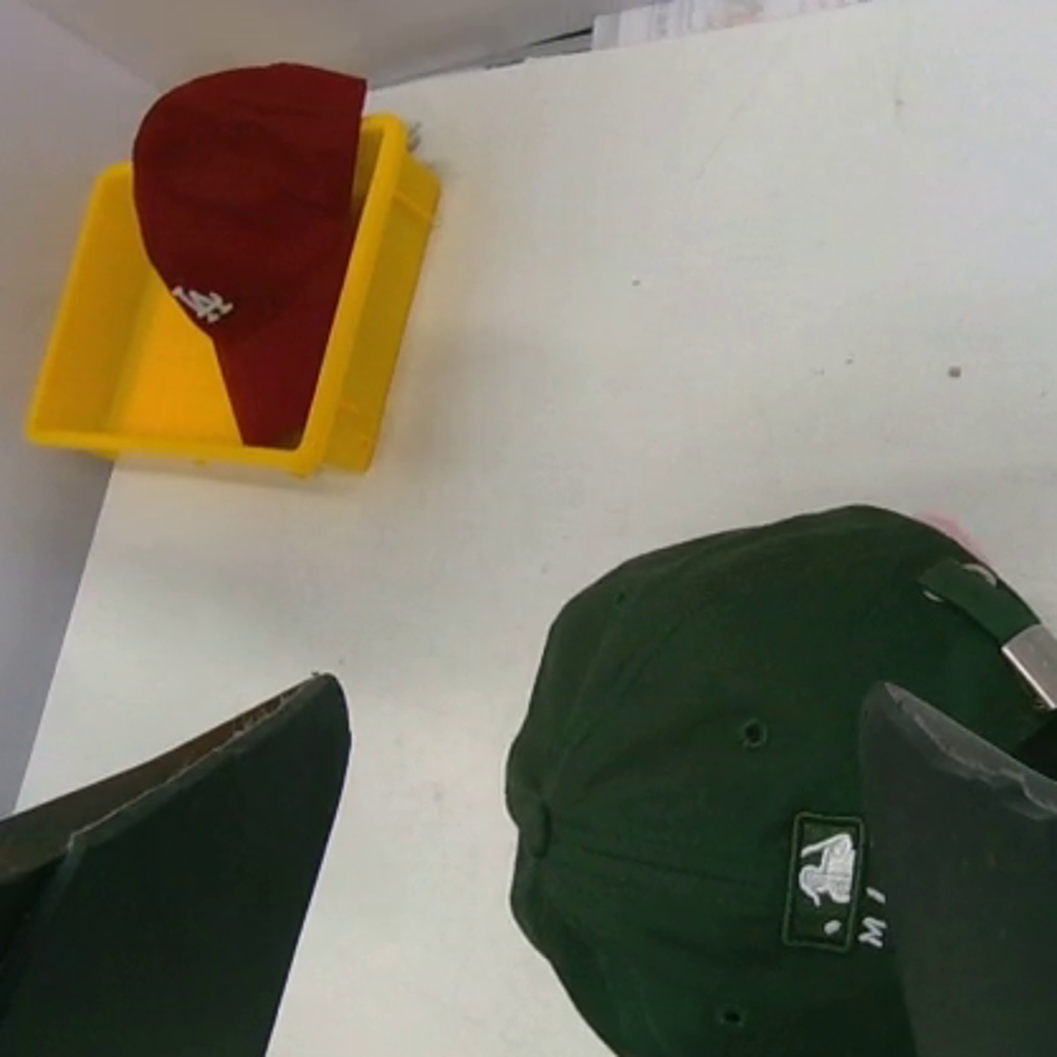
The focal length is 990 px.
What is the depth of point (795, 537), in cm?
28.2
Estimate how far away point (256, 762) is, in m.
0.115
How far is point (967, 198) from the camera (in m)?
0.501
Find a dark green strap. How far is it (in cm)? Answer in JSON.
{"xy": [964, 585], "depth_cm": 26.7}
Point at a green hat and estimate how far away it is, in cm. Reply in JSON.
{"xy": [696, 893], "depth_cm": 23.4}
